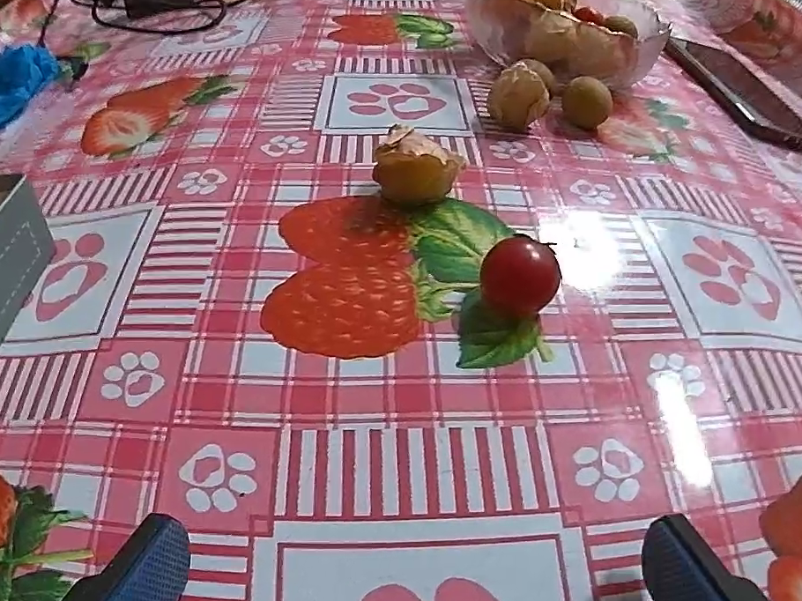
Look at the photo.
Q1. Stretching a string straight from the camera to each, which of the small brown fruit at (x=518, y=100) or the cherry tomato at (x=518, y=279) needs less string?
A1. the cherry tomato

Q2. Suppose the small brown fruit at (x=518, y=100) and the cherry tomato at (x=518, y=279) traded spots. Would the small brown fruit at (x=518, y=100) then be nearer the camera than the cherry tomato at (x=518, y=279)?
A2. yes

